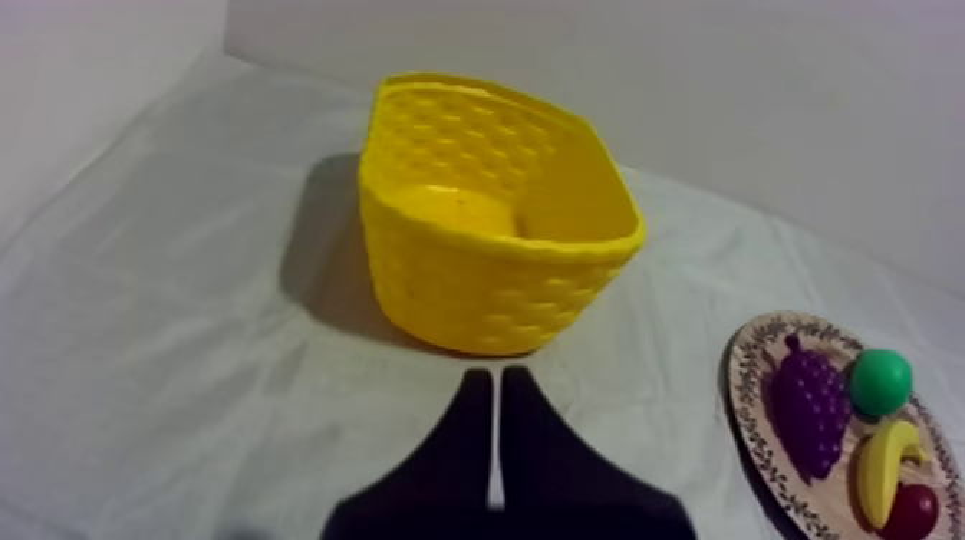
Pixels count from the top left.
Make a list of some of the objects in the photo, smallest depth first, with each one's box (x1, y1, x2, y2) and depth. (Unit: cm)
- round patterned plate: [727, 312, 964, 540], 34.3 cm
- yellow banana: [857, 419, 928, 529], 36.0 cm
- purple grape bunch: [771, 335, 852, 480], 37.9 cm
- green round fruit: [849, 349, 913, 416], 42.6 cm
- yellow plastic basket: [359, 73, 645, 355], 52.5 cm

